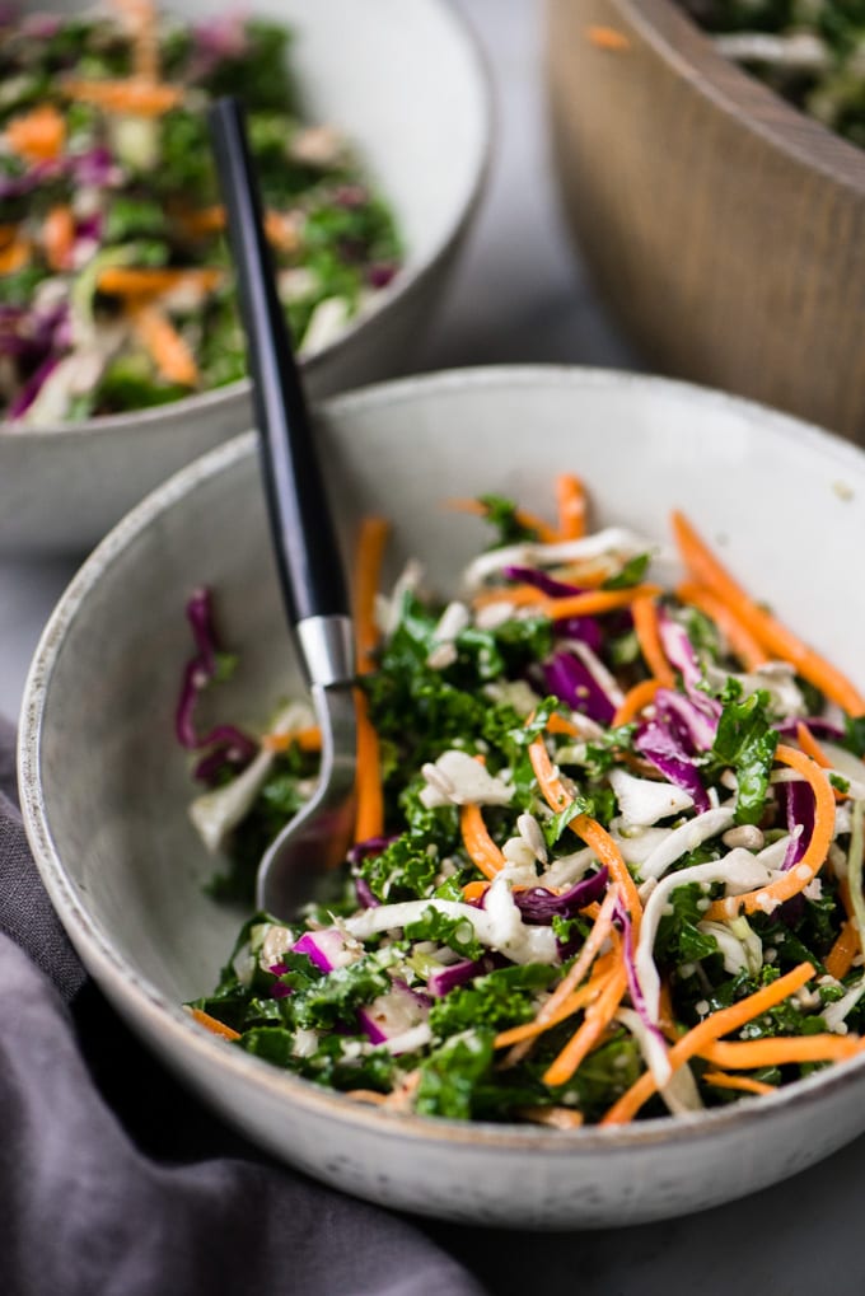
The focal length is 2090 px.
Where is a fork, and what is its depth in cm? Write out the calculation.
Position in the image: (294, 538)
Opposite edges: (229, 97), (321, 888)
Apparent size = √((321 − 229)² + (888 − 97)²) = 796 px
Actual size ≈ 15.4 cm
Depth = focal length × actual size ÷ apparent size = 2090 × 15.4 ÷ 796 = 40.4 cm
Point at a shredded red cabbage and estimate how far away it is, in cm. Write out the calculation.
Position in the image: (560, 902)
Opposite edges: (520, 912), (606, 884)
Apparent size = √((606 − 520)² + (912 − 884)²) = 90 px
Actual size ≈ 1.5 cm
Depth = focal length × actual size ÷ apparent size = 2090 × 1.5 ÷ 90 = 34.8 cm
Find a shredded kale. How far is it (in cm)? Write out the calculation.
Position in the image: (747, 749)
Opposite edges: (738, 688), (752, 822)
Apparent size = √((752 − 738)² + (822 − 688)²) = 135 px
Actual size ≈ 2.4 cm
Depth = focal length × actual size ÷ apparent size = 2090 × 2.4 ÷ 135 = 37.2 cm
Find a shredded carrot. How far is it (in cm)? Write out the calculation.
Position in the image: (364, 665)
Opposite edges: (364, 838), (368, 518)
Apparent size = √((368 − 364)² + (838 − 518)²) = 320 px
Actual size ≈ 6.6 cm
Depth = focal length × actual size ÷ apparent size = 2090 × 6.6 ÷ 320 = 43.1 cm
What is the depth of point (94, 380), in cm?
46.4
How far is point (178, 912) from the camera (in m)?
0.39
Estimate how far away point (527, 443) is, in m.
0.43
